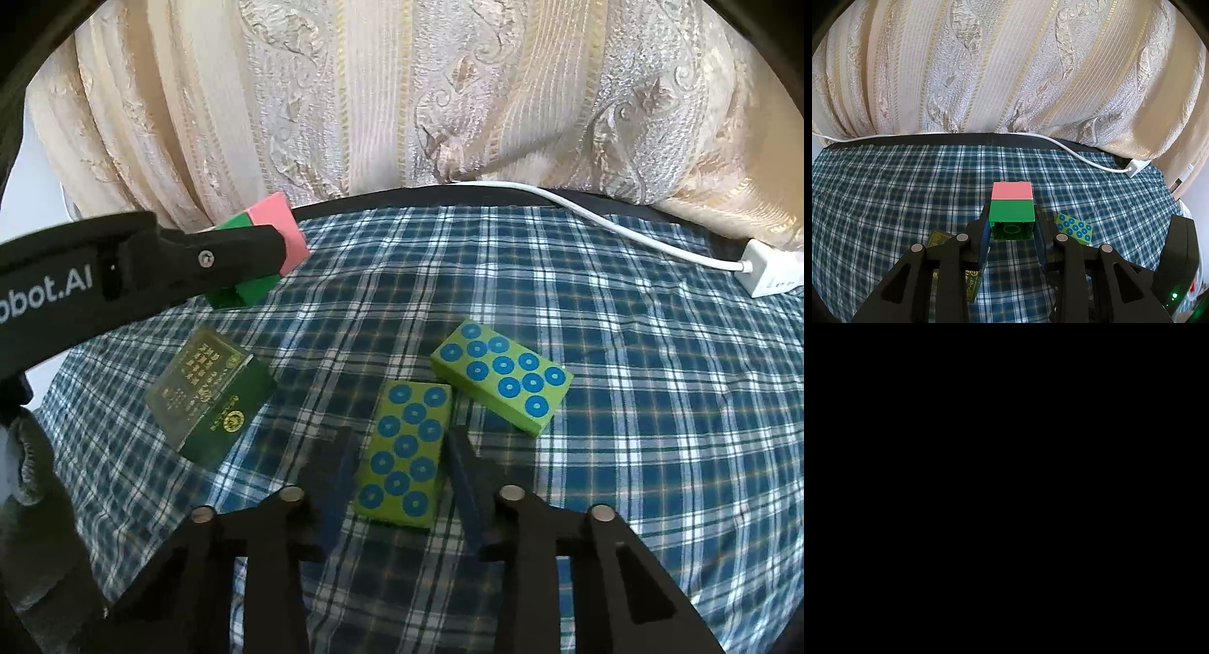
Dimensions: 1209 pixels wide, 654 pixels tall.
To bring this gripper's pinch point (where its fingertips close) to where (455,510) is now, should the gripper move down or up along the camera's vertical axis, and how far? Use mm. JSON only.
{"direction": "down", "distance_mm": 25}

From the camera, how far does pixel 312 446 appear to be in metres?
0.140

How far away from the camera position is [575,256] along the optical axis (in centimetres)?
19.1

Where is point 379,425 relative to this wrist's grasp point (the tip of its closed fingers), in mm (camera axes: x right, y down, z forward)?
(-11, -7, -4)

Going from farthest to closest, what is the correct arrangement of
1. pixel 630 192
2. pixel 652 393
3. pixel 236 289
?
pixel 630 192, pixel 652 393, pixel 236 289

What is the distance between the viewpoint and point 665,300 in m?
0.150

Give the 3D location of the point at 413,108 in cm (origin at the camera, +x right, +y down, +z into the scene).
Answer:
(0.8, -21.8, 21.2)

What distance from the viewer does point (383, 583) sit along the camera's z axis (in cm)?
9.7

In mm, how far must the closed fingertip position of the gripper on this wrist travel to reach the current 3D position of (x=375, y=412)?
24

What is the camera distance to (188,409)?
129 millimetres

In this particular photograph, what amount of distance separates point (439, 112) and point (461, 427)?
0.846 ft

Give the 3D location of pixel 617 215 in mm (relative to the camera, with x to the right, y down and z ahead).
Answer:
(193, -125, 212)

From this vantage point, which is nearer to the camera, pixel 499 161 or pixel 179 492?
pixel 179 492

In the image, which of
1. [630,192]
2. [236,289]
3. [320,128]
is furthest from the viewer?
[320,128]

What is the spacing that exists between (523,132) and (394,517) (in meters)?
0.283

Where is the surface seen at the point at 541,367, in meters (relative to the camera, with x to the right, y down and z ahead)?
(0.061, 0.006, 0.127)

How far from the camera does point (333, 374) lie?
0.166 m

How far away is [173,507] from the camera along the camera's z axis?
0.414ft

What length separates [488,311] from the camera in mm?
173

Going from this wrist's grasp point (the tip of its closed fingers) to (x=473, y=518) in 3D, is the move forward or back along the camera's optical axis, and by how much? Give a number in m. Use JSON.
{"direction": "back", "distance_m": 0.056}

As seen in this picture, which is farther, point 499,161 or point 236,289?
point 499,161

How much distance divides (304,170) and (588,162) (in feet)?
0.967

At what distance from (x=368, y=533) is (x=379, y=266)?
172 millimetres

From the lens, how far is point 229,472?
0.138 meters

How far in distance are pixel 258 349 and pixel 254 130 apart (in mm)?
249

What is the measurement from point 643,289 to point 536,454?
0.472 feet

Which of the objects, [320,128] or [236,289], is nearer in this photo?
[236,289]
